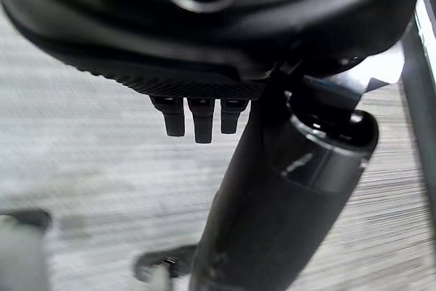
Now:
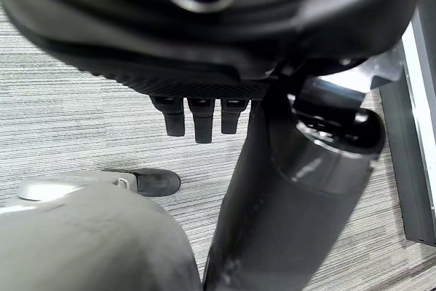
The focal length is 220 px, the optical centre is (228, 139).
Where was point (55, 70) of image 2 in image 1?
hidden
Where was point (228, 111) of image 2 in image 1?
on the gripper
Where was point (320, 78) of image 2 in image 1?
moved
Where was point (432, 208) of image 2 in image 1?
out of view
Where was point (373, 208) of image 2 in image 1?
[413, 239]
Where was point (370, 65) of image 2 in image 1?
moved
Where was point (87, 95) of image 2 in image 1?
hidden
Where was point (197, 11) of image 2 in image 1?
on the gripper
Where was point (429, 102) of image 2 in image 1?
out of view
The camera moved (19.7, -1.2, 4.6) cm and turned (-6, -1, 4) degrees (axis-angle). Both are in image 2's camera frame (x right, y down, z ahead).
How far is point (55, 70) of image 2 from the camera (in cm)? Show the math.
Match in image 1: hidden, so can't triangulate
Estimated depth ~ 51.7 cm
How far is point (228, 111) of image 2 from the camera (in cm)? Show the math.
Match in image 1: it moves with the camera, so can't triangulate
Estimated depth ~ 13.3 cm
